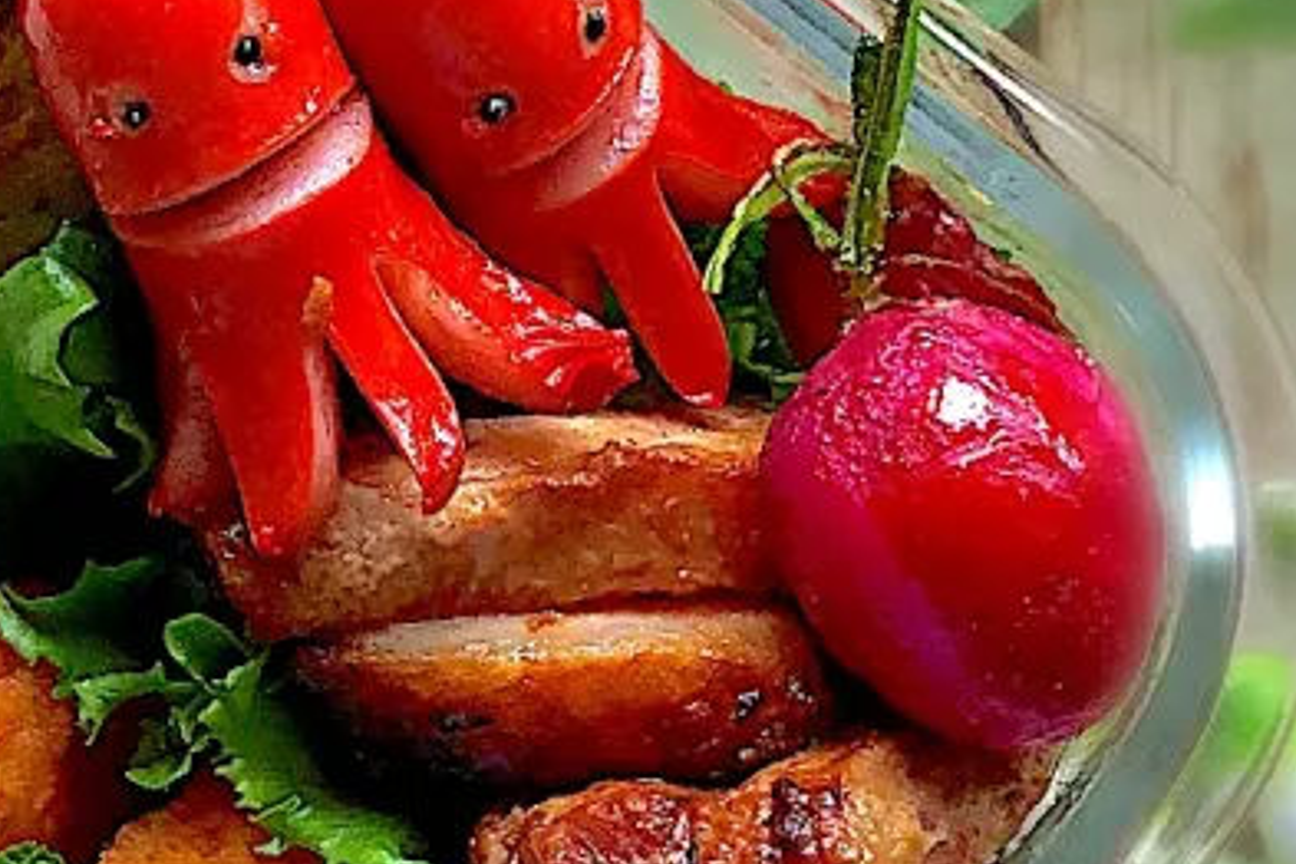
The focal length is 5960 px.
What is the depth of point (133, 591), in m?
0.44
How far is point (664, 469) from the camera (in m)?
0.43
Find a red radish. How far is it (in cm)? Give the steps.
Pixel: (971, 522)
Edges: (868, 314), (1076, 737)
Span in pixels = sqrt((1076 - 868)^2 + (737 - 314)^2) = 471 px
Physical span: about 3.3 cm
Depth = focal length * physical span / span in pixels = 5960 * 3.3 / 471 = 41.8 cm
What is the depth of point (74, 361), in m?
0.43
